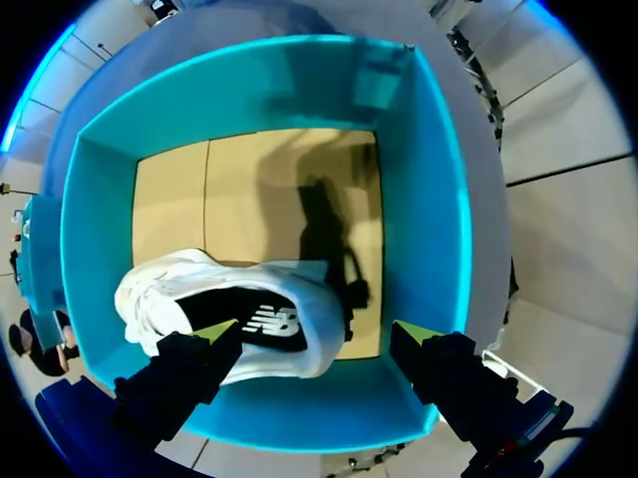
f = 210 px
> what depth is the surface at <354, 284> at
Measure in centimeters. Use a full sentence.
The surface at <354, 284> lies at roughly 23.1 centimetres from the camera.
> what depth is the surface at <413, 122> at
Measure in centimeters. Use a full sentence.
The surface at <413, 122> lies at roughly 13.2 centimetres from the camera.
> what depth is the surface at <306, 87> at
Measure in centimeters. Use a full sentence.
The surface at <306, 87> lies at roughly 15.4 centimetres from the camera.
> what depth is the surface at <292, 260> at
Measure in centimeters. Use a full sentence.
The surface at <292, 260> lies at roughly 22.9 centimetres from the camera.
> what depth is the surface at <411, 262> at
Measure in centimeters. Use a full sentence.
The surface at <411, 262> lies at roughly 16.1 centimetres from the camera.
